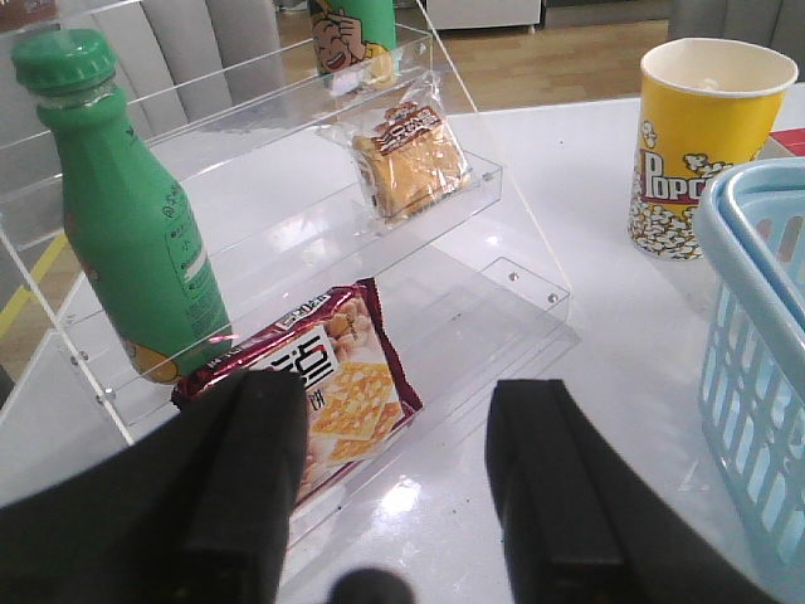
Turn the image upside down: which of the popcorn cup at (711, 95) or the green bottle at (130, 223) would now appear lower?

the popcorn cup

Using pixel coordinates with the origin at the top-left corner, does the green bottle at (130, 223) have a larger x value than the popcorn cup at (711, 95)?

no

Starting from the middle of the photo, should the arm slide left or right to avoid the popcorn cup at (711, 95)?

left

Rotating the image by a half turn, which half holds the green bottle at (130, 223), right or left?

right

